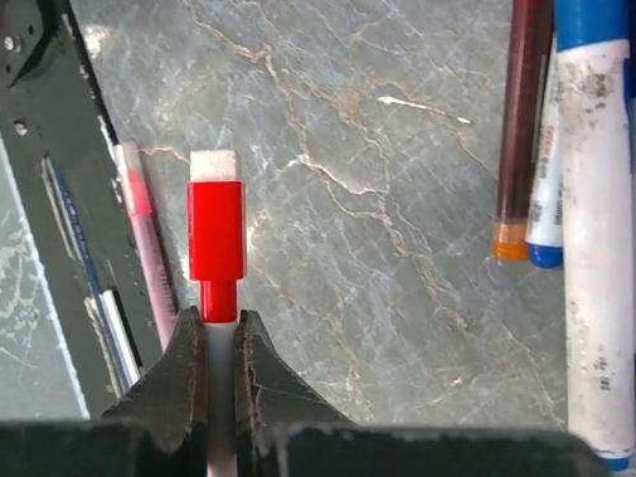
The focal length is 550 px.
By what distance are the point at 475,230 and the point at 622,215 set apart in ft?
0.146

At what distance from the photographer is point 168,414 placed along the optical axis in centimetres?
7.6

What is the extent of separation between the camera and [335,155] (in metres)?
0.213

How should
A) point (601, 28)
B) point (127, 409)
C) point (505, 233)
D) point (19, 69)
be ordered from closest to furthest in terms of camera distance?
point (127, 409), point (601, 28), point (505, 233), point (19, 69)

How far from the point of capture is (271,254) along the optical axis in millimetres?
237

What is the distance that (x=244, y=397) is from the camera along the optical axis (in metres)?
0.085

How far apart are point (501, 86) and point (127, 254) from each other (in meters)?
0.211

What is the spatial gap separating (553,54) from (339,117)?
74 millimetres

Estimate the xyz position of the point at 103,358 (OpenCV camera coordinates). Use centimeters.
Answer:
(-13.3, 7.5, 32.1)

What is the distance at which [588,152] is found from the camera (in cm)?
14.7

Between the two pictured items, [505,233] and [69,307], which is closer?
[505,233]

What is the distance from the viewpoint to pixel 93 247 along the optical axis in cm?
31.9

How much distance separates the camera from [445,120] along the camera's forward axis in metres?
0.187

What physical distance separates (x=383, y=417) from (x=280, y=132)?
4.73 inches

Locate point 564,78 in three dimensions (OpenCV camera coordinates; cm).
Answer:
(6.0, -3.9, 14.6)

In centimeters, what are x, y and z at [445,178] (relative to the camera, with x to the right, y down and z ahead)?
(4.1, -2.0, 18.9)

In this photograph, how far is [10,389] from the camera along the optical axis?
0.410 meters

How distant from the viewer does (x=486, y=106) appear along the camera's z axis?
17.9 cm

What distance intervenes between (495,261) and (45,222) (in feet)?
0.943

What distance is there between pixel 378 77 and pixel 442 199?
0.160 feet

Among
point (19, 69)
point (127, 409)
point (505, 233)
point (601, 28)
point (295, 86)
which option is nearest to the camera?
point (127, 409)

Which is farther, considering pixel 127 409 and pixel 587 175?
pixel 587 175

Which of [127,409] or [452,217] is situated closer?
[127,409]
